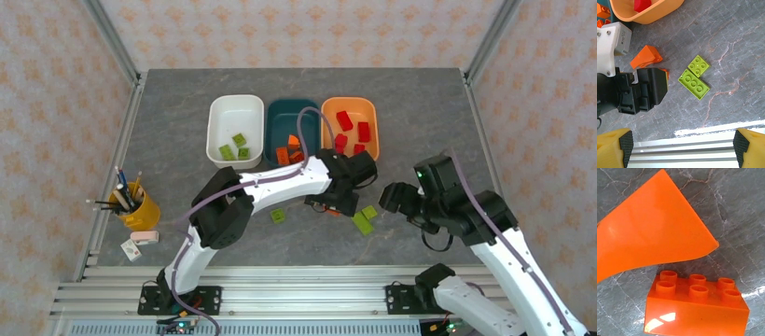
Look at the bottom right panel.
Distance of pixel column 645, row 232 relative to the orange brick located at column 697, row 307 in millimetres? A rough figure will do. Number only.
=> 40
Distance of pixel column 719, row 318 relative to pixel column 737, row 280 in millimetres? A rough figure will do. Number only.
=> 35
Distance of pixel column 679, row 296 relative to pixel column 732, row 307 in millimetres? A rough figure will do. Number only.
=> 25
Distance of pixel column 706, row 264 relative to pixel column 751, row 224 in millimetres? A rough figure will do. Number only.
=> 33
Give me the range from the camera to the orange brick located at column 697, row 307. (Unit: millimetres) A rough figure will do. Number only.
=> 97
